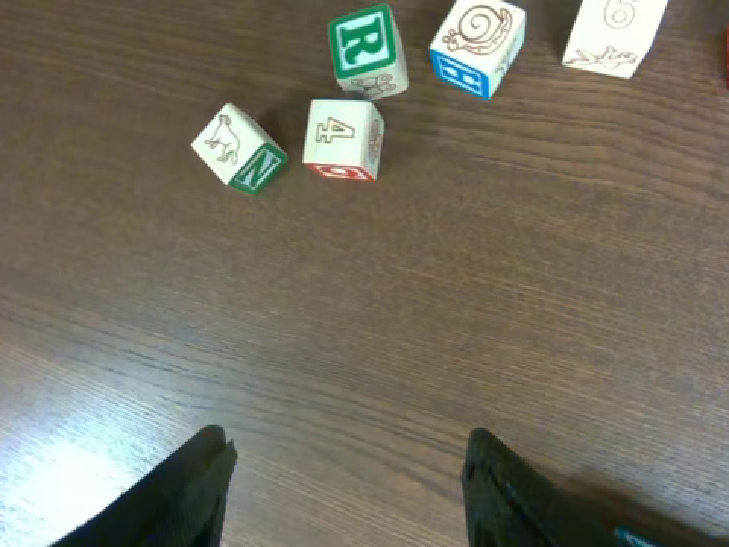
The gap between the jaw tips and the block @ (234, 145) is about 185 mm.
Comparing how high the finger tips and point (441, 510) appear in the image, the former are higher.
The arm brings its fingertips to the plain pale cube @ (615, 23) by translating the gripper 109 mm to the right, 80 mm up and 150 mm forward.
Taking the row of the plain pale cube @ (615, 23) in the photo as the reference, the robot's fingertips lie below it.
